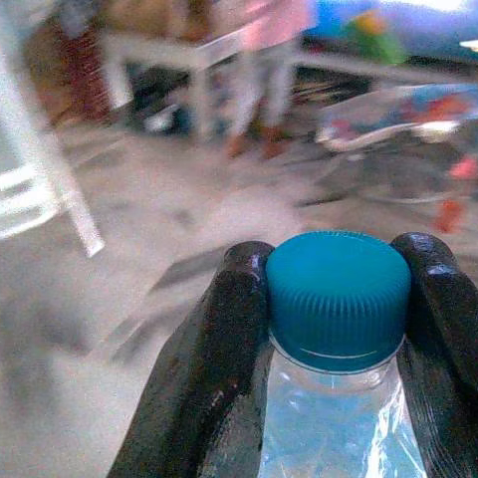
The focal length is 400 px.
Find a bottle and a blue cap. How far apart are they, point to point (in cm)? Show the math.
Bottle: pixel (352, 362), depth ≈ 7.6 cm
Blue cap: pixel (338, 284), depth ≈ 7.3 cm
Gap across the image ≈ 1.5 cm
Depth gap = 7.6 - 7.3 = 0.3 cm
Distance = sqrt(gap across the image^2 + depth gap^2) = sqrt(1.5^2 + 0.3^2) = 1.5 cm
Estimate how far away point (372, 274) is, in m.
0.075
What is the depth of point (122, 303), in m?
1.010
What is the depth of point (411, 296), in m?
0.076
